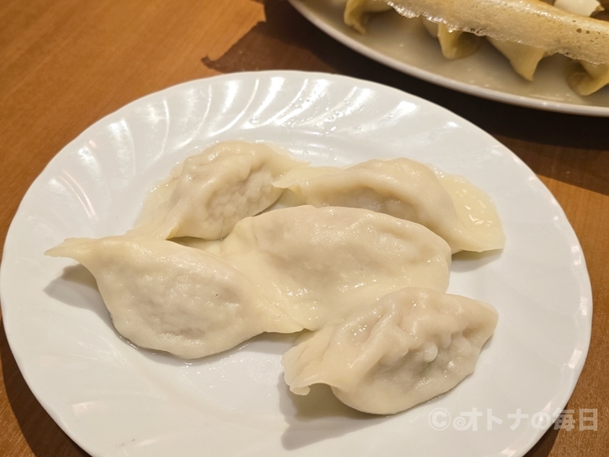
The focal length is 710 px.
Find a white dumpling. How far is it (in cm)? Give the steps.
Position in the image: (173, 296)
Edges: (48, 250), (298, 329)
Size in the image = √((298 − 48)² + (329 − 250)²) = 262 px
Actual size ≈ 8.7 cm
Depth = focal length × actual size ÷ size in the image = 710 × 8.7 ÷ 262 = 23.6 cm
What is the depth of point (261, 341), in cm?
24.0
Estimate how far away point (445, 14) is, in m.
0.306
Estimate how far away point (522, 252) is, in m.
0.255
